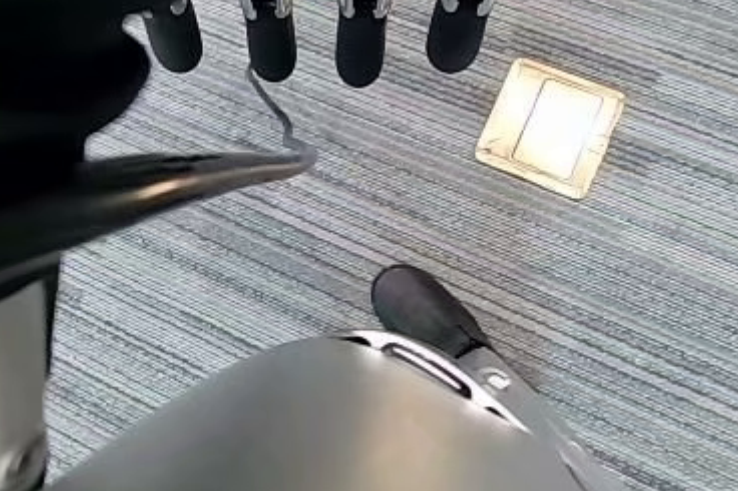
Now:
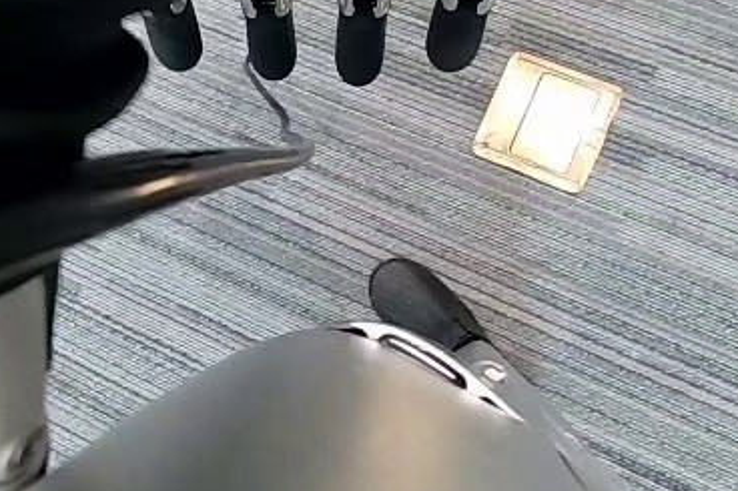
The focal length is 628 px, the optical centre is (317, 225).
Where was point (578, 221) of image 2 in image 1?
[581, 227]
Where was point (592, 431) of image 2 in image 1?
[596, 439]
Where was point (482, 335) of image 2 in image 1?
[485, 342]
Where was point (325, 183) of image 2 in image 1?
[328, 189]
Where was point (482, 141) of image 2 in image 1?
[484, 147]
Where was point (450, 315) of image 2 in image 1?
[453, 322]
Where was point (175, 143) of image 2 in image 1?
[177, 148]
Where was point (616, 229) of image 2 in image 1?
[620, 235]
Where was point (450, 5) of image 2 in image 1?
[450, 6]
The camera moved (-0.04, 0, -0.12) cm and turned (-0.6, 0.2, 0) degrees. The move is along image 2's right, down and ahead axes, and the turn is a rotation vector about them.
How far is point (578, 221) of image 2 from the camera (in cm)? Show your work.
Match in image 1: (581, 227)
Lens distortion: small
With the camera's turn undone = (581, 227) rotated by (0.6, -0.2, 0) degrees = (578, 220)
Shift in y = 220 - 221 = -1 px, too small to triangulate
Depth by eye ≈ 55.2 cm
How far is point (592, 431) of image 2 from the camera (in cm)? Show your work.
Match in image 1: (596, 439)
Lens distortion: small
With the camera's turn undone = (596, 439) rotated by (0.6, -0.2, 0) degrees = (592, 431)
Shift in x = 592 - 592 = 0 px, too small to triangulate
Depth by eye ≈ 53.3 cm
